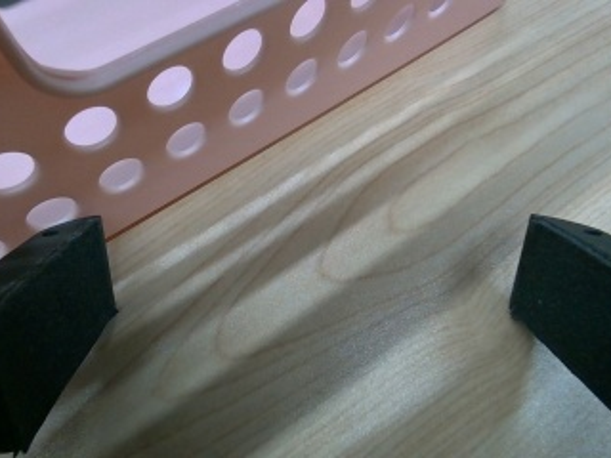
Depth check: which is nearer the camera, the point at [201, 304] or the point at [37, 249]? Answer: The point at [37, 249].
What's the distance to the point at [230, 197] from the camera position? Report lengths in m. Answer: 0.107 m.
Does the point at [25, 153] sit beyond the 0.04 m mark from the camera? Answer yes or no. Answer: Yes.
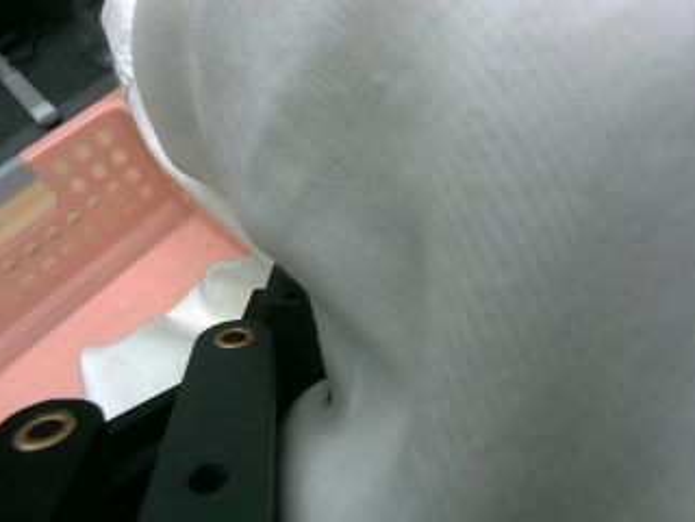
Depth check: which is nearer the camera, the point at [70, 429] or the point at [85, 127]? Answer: The point at [70, 429].
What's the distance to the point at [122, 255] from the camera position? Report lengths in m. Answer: 0.317 m.
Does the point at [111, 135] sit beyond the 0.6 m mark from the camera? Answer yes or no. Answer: No.
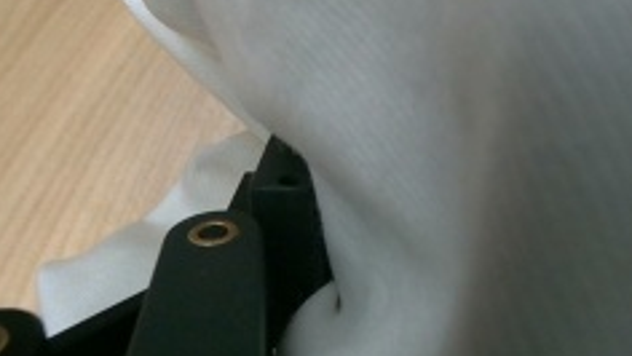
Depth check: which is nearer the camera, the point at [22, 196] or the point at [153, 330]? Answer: The point at [153, 330].
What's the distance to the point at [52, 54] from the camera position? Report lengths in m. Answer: 0.194 m.
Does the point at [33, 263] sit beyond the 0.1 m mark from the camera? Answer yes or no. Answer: Yes.
